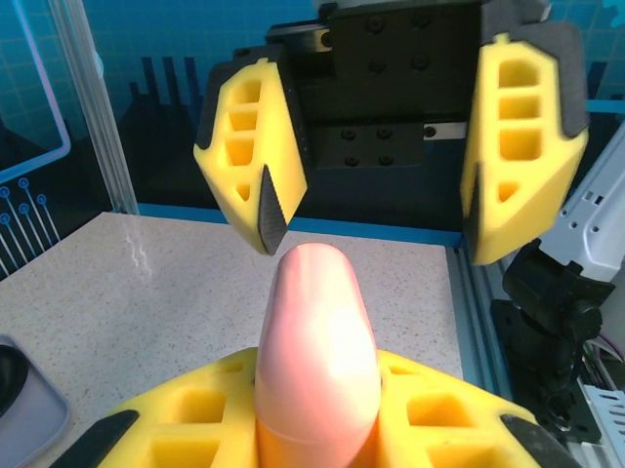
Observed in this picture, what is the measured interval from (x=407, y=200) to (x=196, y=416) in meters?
0.691

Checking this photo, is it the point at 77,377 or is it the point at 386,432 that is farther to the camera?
the point at 77,377

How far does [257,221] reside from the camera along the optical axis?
11.0 centimetres

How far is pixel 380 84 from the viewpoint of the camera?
0.150 m

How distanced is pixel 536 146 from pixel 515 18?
0.141 ft

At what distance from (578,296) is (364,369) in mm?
386

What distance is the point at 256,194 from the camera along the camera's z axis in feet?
0.369

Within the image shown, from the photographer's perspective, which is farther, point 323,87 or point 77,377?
point 77,377

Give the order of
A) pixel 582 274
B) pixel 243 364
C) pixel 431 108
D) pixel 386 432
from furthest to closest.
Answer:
pixel 582 274 > pixel 431 108 > pixel 243 364 > pixel 386 432

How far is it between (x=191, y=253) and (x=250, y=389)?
62.9cm

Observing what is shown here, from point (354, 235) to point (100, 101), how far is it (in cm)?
56.1

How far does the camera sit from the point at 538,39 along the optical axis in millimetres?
107

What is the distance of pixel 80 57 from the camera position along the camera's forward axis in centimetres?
69.3

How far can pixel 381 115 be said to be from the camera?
0.162 metres

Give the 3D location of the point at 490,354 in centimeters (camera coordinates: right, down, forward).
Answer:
(22.2, 15.1, 46.9)

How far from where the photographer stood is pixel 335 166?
183 millimetres

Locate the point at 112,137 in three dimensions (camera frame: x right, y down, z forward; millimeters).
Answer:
(-411, -197, 778)

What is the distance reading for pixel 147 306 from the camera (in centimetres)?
54.8

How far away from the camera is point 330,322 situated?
0.062 m

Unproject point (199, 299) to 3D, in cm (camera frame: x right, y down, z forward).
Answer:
(-16.6, 9.8, 56.1)

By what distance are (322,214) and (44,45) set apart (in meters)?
0.577

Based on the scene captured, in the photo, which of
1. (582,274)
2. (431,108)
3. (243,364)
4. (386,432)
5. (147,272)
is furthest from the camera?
(147,272)

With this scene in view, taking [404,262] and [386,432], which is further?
[404,262]
